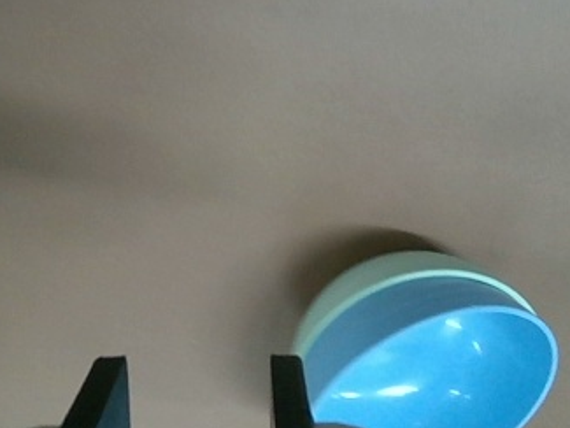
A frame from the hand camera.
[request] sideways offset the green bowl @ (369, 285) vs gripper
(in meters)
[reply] right 0.069
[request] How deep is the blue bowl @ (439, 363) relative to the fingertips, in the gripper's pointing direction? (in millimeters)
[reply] 194
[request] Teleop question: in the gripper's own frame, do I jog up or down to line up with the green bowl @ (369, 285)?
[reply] down
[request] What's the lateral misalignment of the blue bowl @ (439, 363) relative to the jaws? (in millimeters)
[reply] right 116
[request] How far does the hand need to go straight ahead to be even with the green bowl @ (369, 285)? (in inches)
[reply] 6.0
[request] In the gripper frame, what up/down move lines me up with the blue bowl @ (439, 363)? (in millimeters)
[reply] down 77
